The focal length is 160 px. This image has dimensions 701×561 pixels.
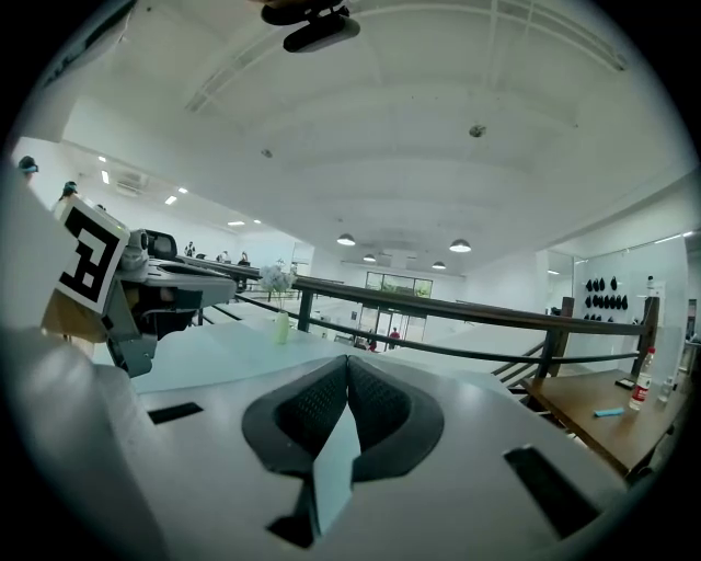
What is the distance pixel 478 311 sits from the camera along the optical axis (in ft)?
2.016

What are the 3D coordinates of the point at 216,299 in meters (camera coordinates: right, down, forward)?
(-0.137, 0.025, 0.139)

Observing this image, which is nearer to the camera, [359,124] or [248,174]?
[359,124]

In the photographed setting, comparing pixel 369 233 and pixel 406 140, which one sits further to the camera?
pixel 369 233

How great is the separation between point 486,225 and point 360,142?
13.237 feet

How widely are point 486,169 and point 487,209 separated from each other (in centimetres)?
138.0

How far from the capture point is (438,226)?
4.605m

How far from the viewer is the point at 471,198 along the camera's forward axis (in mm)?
3127

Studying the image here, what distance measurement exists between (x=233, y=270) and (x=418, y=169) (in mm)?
3508

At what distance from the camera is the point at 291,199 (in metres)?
4.089

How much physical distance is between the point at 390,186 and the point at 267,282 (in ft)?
12.723

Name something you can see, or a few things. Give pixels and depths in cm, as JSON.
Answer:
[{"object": "railing", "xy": [460, 317], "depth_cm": 64.9}]

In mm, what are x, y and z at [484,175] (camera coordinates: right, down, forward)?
(2597, -1941, 2395)

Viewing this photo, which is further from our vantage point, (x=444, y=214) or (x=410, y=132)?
(x=444, y=214)

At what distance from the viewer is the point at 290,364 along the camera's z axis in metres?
0.492

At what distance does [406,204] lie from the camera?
4010 mm

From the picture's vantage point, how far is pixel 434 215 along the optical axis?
13.608ft

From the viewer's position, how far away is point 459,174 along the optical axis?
262.6cm
